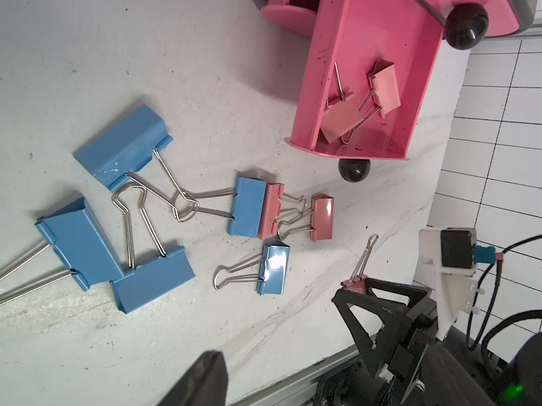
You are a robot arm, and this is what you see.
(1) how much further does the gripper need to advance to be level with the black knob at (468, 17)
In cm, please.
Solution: Depth-wise, along the approach, the black knob at (468, 17) lies in front of the fingers by 18.9 cm.
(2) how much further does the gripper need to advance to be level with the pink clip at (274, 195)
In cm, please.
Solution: Depth-wise, along the approach, the pink clip at (274, 195) lies in front of the fingers by 21.0 cm.
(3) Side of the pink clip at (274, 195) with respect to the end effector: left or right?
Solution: The pink clip at (274, 195) is positioned to the gripper's left.
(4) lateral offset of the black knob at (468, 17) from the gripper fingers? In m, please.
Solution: Relative to the jaws, the side-to-side position of the black knob at (468, 17) is 0.112 m to the right.
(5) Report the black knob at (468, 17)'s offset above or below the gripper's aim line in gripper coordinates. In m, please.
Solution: In the gripper frame, the vertical correction needed to align with the black knob at (468, 17) is 0.087 m up.
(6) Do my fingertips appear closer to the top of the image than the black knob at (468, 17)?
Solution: No.
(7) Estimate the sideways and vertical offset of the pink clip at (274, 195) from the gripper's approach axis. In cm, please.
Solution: To line the gripper up with the pink clip at (274, 195) in its own frame, it should move 3.8 cm to the left and 6.2 cm down.
